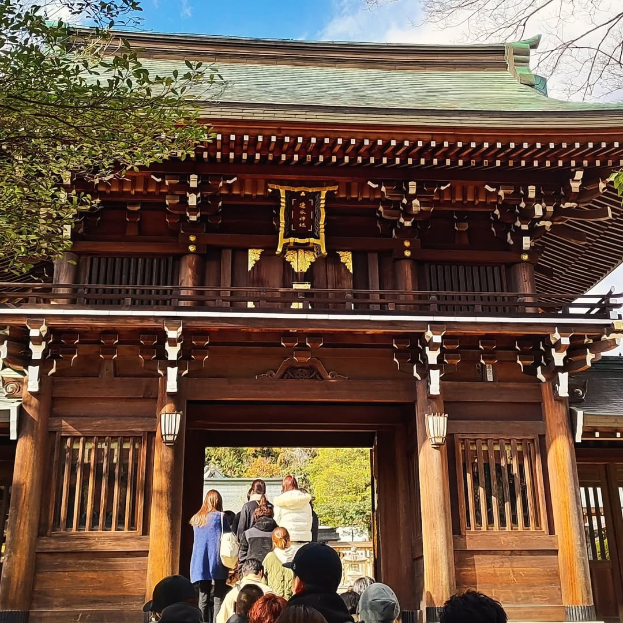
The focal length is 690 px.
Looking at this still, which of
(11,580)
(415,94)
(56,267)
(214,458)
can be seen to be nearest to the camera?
(11,580)

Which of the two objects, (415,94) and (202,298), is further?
(415,94)

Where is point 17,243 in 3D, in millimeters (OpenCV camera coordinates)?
(-2968, -685, 6949)

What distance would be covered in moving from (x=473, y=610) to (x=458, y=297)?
27.7 feet

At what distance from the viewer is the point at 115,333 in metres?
9.68

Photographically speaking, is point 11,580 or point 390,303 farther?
point 390,303

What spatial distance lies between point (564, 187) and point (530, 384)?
10.1 ft

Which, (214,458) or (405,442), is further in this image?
(214,458)

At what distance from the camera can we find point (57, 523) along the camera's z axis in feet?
30.9

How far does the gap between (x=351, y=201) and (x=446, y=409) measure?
3.57 metres

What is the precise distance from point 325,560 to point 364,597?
95cm

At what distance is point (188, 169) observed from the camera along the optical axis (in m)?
10.1

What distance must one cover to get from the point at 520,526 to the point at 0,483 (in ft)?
27.8

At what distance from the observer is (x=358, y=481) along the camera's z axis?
35844 millimetres

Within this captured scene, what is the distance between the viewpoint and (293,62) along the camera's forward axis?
15930 mm

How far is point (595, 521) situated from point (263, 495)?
754cm

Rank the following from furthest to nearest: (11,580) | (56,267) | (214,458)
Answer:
1. (214,458)
2. (56,267)
3. (11,580)

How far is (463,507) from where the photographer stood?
9898mm

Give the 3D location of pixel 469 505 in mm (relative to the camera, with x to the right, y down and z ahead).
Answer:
(2285, 2801, 9930)

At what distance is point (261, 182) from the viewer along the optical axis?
10.5 metres

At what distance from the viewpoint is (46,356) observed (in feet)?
32.0

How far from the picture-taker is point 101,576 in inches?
360

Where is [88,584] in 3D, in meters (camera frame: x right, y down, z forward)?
(-2.95, 3.61, 9.10)
